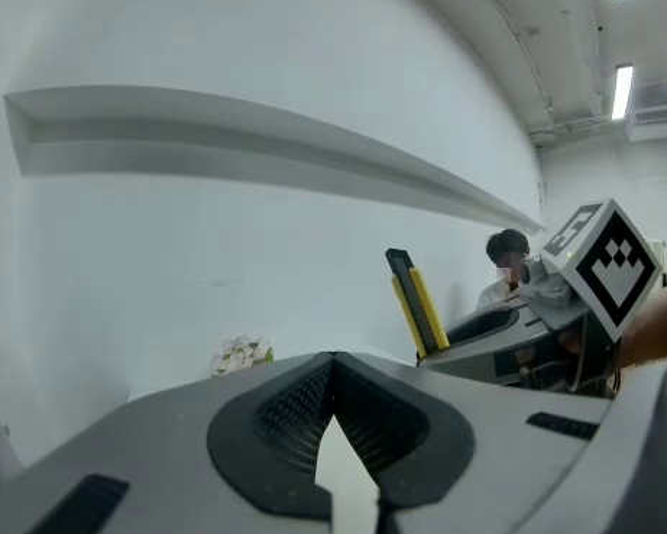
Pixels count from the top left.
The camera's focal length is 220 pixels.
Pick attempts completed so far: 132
Operator: camera to point (430,265) longer than camera to point (469,204)?
Robot: nope
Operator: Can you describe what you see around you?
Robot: I see a white room with a long recess in the wall and a light on the ceiling. Black gripper jaws are in the foreground, and to the right is another grey device with a patterned cube on it and a black and yellow piece at its front. A dark-haired person is in the background, and something like white flowers shows near the wall.
Operator: Looking at this photo, is point (470,303) farther from the camera than point (333,378)?
Robot: yep
Operator: how far away is the point seen at (418,304) from the camera in this shot
Round it.
Robot: Roughly 17 cm.
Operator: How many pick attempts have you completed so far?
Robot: I have completed 132 pick attempts so far.
Operator: How far back from the lens is point (330,274)? Round it.
Robot: Around 71 cm.
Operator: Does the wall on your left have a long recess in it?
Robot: Yes, it does.
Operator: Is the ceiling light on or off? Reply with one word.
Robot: On
